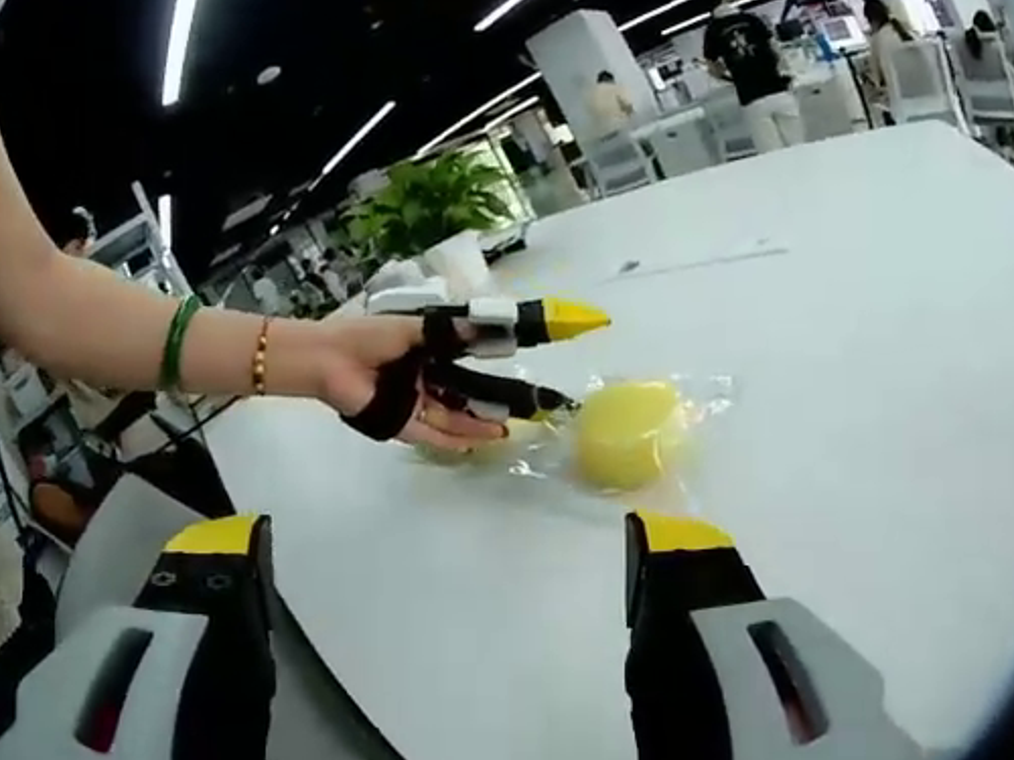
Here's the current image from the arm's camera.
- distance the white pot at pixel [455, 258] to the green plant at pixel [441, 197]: 13.7 centimeters.
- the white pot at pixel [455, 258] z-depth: 92.7 centimeters.
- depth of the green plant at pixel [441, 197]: 88.7 centimeters.
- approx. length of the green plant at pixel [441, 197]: 38.0 centimeters.
